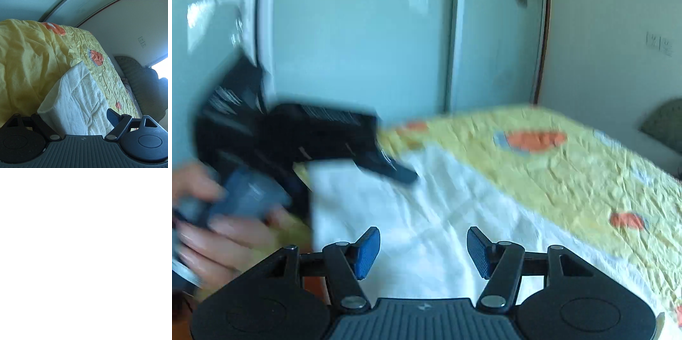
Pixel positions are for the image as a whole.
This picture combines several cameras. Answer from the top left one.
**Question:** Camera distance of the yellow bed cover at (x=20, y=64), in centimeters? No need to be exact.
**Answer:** 11 centimeters

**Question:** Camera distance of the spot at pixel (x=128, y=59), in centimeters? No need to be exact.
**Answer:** 134 centimeters

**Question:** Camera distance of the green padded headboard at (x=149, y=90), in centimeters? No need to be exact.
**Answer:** 143 centimeters

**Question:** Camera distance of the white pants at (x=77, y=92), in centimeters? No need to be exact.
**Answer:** 18 centimeters

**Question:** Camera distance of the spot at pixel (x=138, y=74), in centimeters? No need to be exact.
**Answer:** 139 centimeters

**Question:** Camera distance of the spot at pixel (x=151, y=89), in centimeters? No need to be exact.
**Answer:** 141 centimeters

